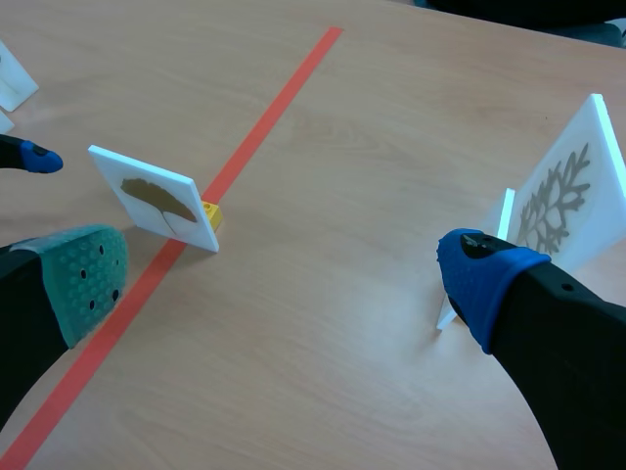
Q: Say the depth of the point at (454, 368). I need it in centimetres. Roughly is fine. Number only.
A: 30
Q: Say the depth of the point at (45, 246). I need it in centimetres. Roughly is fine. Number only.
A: 9
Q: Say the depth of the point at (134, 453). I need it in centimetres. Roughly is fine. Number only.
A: 28
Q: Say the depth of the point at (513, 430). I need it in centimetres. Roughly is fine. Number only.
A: 28
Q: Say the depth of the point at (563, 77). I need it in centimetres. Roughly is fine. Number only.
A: 48
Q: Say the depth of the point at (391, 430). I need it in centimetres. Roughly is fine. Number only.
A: 28
